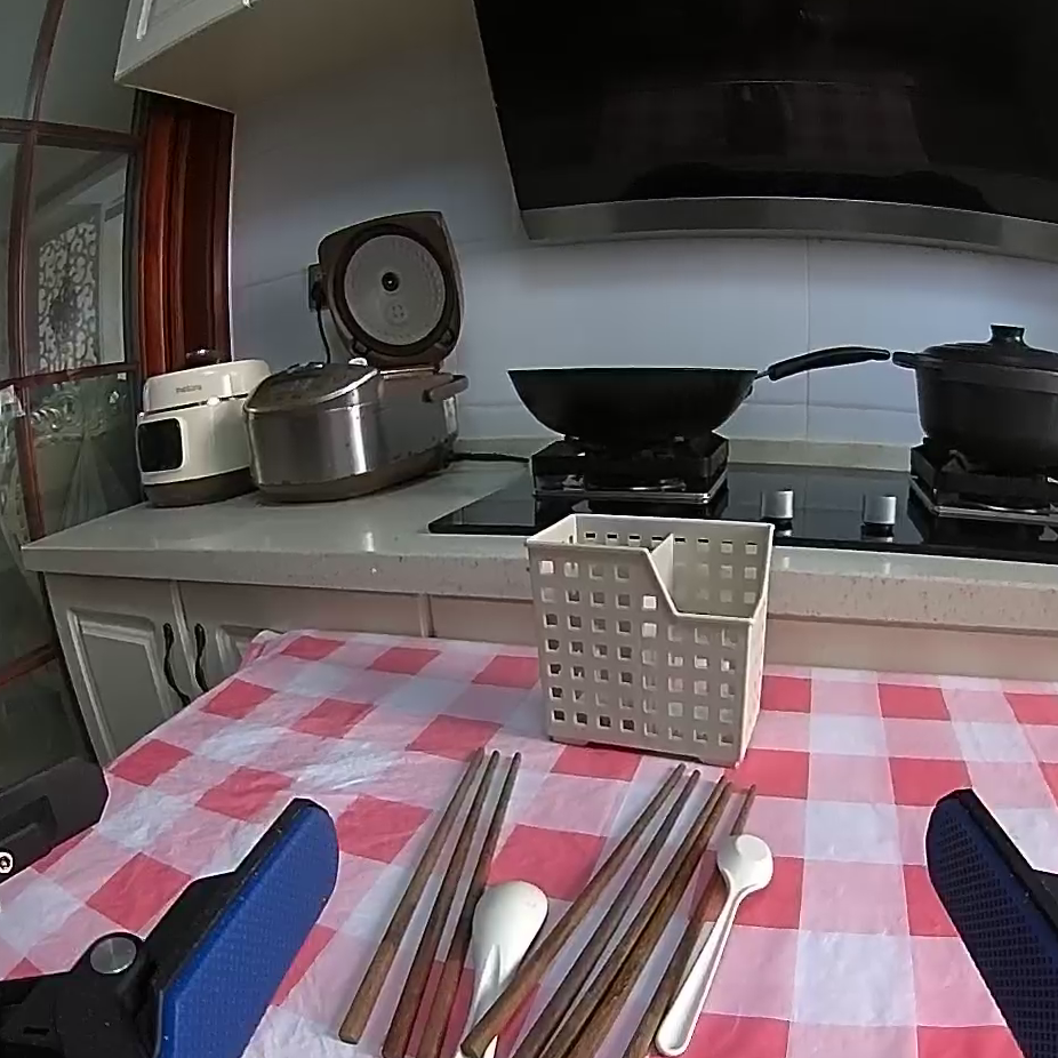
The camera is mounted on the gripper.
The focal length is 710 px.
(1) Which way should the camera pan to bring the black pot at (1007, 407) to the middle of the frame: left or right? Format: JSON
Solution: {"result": "right"}
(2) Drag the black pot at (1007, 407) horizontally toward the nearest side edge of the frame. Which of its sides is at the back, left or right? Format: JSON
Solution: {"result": "left"}
